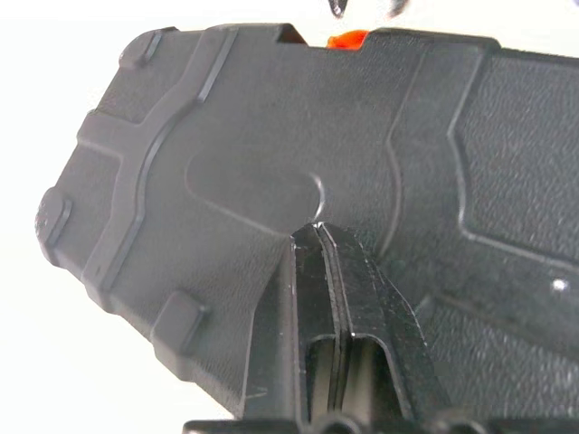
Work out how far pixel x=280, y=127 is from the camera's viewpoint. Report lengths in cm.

Around 12.2 cm

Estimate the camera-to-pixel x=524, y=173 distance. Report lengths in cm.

Around 9.5 cm

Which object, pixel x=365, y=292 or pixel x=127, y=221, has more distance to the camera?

Pixel x=127, y=221

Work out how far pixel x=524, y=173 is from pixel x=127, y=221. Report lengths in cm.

Around 14.4 cm

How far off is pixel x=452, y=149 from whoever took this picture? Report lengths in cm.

Around 9.9 cm

